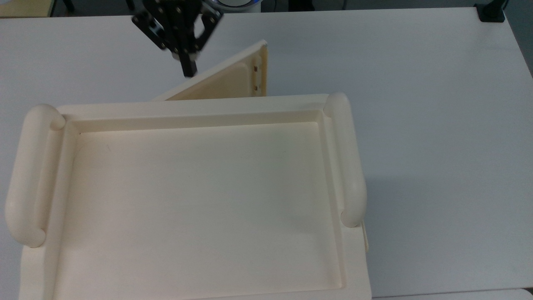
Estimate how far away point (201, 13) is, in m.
0.501
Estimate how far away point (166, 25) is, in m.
0.499
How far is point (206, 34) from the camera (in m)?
0.501
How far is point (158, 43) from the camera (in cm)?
52.6
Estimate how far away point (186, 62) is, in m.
0.537
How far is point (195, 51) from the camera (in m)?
0.541
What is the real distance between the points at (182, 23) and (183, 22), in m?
0.002
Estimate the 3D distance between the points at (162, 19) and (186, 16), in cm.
3.3
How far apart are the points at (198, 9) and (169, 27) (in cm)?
4.9
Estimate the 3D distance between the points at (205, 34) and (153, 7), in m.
0.076
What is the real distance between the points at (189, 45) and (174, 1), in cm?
6.1
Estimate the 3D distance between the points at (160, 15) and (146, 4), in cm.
2.5
